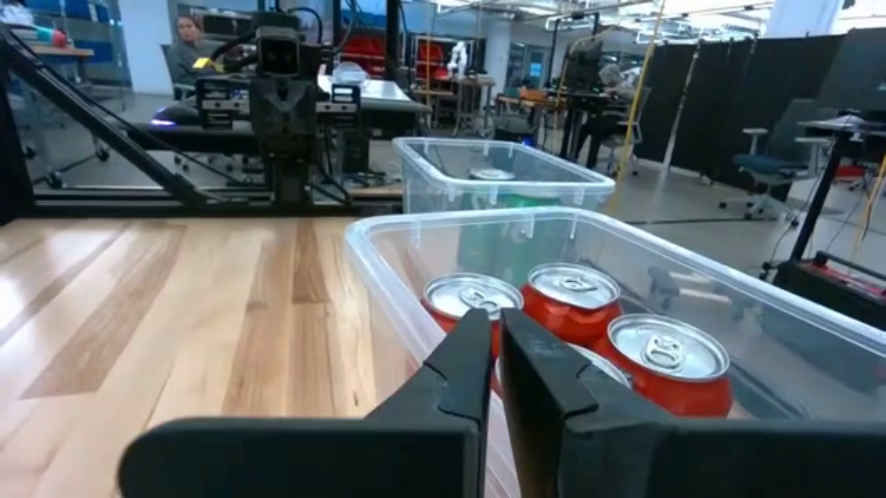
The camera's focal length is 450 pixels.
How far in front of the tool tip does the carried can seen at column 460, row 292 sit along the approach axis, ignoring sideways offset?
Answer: 0.123 metres
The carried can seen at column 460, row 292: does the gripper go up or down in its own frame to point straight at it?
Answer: down
